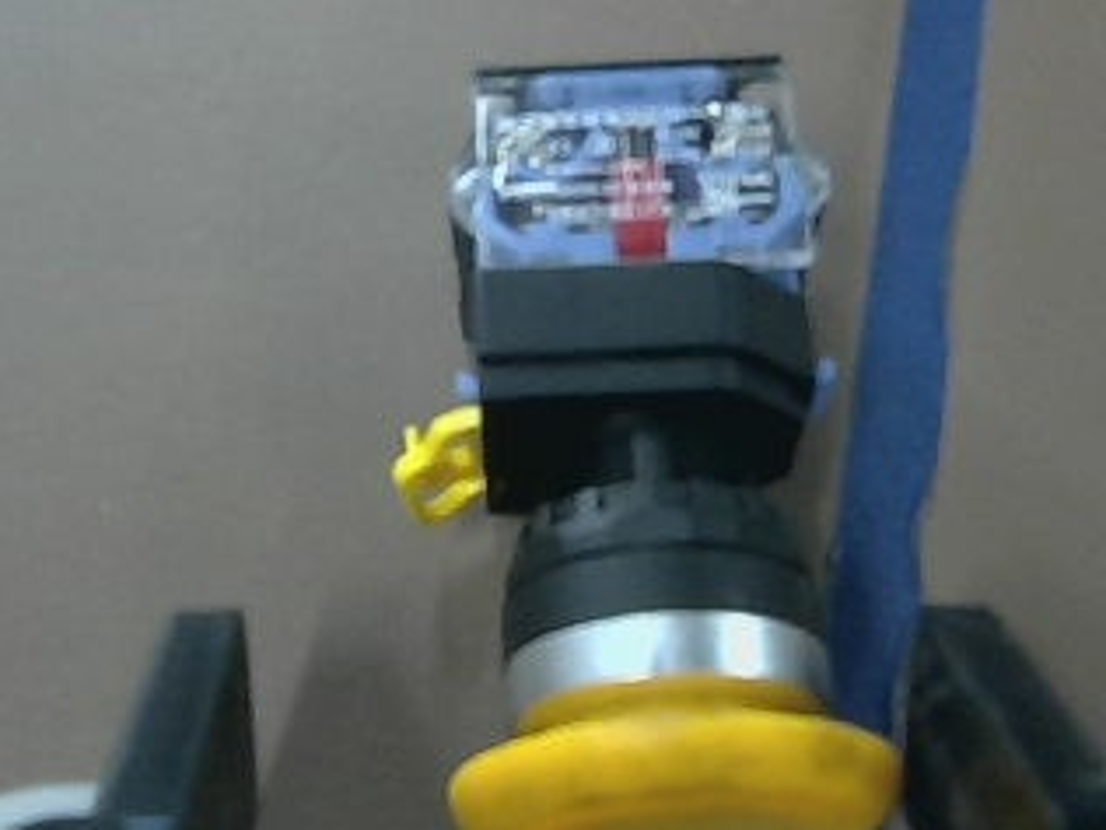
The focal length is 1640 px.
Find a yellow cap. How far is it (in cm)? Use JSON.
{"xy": [687, 782], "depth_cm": 12.8}
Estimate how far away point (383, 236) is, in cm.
19.4
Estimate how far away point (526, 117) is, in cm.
16.5
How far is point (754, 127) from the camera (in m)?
0.162
